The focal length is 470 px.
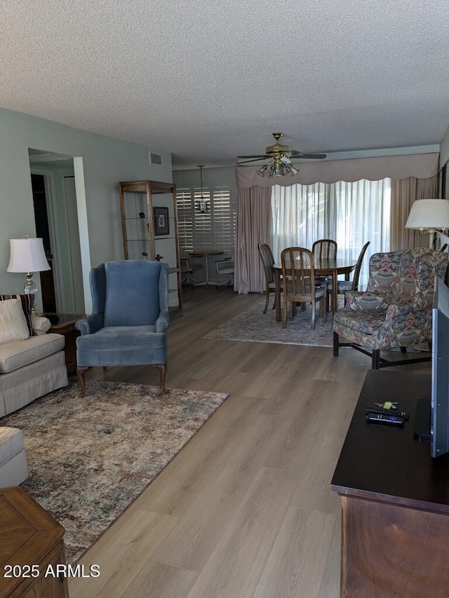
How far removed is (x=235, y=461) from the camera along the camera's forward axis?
2711 mm

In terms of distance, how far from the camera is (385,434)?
1.62 metres

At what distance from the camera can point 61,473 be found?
8.55 feet

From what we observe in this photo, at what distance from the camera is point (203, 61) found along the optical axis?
310 centimetres

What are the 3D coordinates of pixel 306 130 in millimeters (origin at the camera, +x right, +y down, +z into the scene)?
(1019, -2082, 5781)

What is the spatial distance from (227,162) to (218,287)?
2.54m

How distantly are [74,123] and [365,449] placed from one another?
4.61m

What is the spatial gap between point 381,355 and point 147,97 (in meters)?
3.27

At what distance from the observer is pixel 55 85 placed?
3551 mm

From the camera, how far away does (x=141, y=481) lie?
8.27 ft

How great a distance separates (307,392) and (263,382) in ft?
1.41

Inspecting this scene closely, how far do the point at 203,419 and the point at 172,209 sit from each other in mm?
4842

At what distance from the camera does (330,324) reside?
19.8ft

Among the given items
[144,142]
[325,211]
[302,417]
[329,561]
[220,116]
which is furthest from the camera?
[325,211]

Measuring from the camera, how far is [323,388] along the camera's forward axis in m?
3.82

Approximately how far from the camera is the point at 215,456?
277 cm

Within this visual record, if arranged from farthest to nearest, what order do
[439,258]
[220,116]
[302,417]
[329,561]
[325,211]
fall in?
[325,211] > [220,116] > [439,258] > [302,417] > [329,561]

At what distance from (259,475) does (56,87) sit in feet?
10.5

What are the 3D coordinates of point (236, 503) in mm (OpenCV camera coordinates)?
(61, 1010, 2305)

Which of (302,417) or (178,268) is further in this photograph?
(178,268)

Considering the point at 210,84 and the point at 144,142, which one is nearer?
the point at 210,84

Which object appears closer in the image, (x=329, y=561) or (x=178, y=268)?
(x=329, y=561)

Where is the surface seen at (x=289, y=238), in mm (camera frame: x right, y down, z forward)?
(1228, -1155, 8852)
